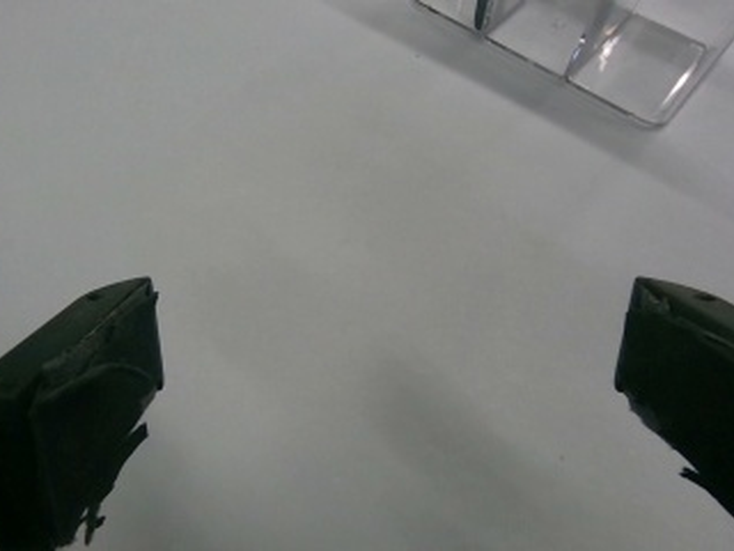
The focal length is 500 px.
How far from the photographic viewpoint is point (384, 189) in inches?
7.54

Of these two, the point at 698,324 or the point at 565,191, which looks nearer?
the point at 698,324

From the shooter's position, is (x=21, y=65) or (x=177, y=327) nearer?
(x=177, y=327)

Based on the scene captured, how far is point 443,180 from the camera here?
194 millimetres

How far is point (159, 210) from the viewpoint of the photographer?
0.187 metres

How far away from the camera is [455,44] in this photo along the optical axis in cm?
22.6

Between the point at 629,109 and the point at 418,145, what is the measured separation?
3.49 inches

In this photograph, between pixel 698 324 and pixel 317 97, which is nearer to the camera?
pixel 698 324

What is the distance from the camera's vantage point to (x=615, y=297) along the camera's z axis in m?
0.173

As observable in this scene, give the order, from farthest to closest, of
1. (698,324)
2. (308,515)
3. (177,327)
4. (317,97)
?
(317,97) → (177,327) → (308,515) → (698,324)

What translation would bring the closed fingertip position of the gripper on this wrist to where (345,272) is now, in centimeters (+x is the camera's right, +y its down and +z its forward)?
(-1.1, -0.8, 6.4)

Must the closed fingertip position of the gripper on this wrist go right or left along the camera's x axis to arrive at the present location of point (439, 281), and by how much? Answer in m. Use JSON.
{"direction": "right", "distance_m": 0.022}

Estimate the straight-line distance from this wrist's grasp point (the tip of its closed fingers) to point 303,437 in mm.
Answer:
62

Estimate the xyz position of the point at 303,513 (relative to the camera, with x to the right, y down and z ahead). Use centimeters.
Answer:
(-1.8, 6.9, 14.3)

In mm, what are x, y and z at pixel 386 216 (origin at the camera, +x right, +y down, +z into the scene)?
(7, -22, 186)

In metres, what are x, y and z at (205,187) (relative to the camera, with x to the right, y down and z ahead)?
(-0.063, -0.035, 0.192)

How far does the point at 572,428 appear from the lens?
155 mm

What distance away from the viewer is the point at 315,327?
16.7 cm

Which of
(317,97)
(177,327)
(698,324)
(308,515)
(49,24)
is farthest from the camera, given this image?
(49,24)

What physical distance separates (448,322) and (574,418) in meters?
0.048

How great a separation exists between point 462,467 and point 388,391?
3.1 cm

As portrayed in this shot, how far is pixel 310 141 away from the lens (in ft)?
0.663

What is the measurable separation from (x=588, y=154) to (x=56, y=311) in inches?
8.12

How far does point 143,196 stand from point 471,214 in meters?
0.126

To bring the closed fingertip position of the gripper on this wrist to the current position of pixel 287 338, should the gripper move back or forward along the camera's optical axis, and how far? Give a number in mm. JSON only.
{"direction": "forward", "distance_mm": 53}

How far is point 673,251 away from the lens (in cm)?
18.1

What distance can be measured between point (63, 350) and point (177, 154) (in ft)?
0.495
